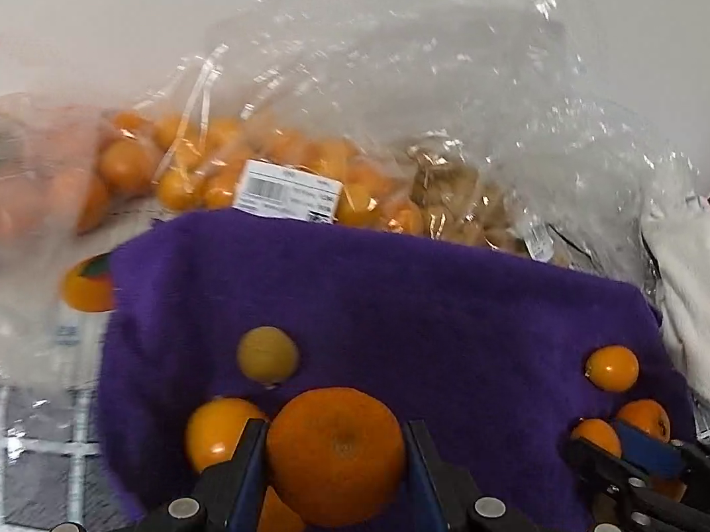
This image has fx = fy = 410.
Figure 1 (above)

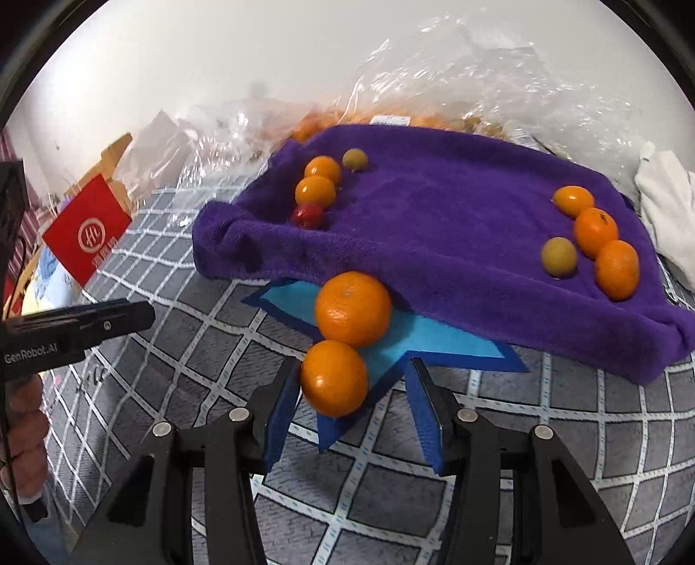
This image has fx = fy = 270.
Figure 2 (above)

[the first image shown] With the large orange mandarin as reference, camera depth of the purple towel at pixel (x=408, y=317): farther.
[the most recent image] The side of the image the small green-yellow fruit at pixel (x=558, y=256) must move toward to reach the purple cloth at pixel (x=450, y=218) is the left.
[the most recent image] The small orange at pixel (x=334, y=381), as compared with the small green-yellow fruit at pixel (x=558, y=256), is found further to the left in the image.
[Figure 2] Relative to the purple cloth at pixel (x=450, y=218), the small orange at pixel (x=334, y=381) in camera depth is closer.
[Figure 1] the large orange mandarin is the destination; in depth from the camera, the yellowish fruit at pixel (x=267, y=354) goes closer
